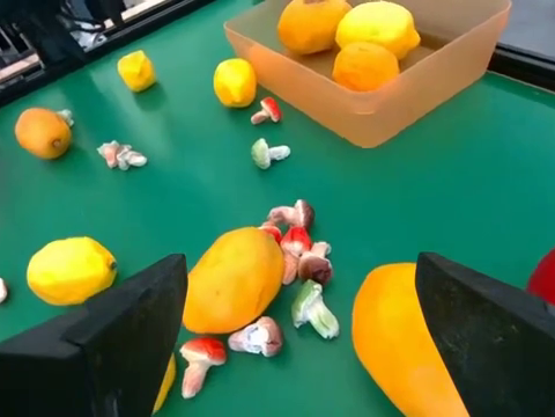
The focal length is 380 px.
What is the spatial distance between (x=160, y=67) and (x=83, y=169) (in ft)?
0.738

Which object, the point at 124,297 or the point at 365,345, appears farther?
the point at 365,345

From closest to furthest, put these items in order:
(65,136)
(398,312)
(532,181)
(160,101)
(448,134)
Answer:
(398,312)
(532,181)
(448,134)
(65,136)
(160,101)

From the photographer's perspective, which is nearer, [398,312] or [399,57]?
[398,312]

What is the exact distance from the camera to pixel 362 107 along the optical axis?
313 millimetres

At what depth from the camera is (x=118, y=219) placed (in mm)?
366

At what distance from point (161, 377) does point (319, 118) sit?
33.3 cm

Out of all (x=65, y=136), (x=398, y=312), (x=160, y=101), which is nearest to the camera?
(x=398, y=312)

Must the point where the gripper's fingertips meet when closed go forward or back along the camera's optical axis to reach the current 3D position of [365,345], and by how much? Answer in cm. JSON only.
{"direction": "forward", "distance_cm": 8.1}

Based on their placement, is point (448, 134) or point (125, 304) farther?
point (448, 134)

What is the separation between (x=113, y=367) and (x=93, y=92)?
23.65 inches

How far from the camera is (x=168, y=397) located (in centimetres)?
24.1

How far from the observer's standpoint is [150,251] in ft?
1.080

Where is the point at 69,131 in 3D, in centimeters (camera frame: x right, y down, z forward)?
(-25.9, -9.6, 46.4)

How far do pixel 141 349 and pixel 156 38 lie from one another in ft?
2.257

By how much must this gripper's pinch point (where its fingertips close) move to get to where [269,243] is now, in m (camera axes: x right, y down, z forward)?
(-0.013, 0.005, 0.141)

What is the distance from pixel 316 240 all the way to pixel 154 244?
14.4 centimetres

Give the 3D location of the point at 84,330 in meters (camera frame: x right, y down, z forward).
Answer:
(-0.033, 0.021, 0.064)

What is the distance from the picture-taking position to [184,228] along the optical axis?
1.111 ft

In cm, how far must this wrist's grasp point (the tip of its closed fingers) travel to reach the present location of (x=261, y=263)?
13.3

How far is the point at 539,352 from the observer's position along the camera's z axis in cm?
6.4

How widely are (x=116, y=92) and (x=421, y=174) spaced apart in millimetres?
452

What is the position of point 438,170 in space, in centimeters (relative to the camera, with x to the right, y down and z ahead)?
(13.5, -3.2, 32.0)

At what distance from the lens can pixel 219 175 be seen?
377 millimetres

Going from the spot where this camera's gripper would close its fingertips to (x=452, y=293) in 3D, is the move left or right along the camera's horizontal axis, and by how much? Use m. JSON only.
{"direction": "right", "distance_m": 0.033}

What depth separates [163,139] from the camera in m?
0.440

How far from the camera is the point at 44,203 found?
0.411 m
